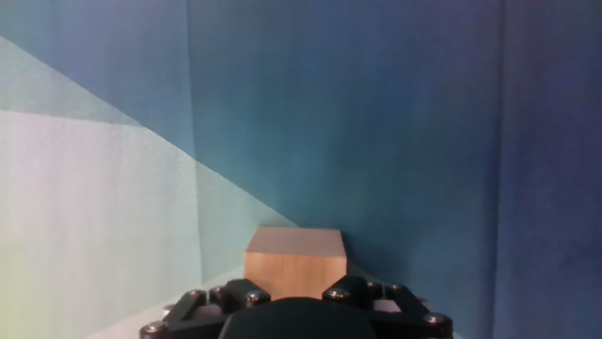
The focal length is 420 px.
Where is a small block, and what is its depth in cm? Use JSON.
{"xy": [295, 262], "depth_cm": 20.8}
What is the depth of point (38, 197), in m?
0.295
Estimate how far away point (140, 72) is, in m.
0.284
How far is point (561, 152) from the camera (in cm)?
28.2
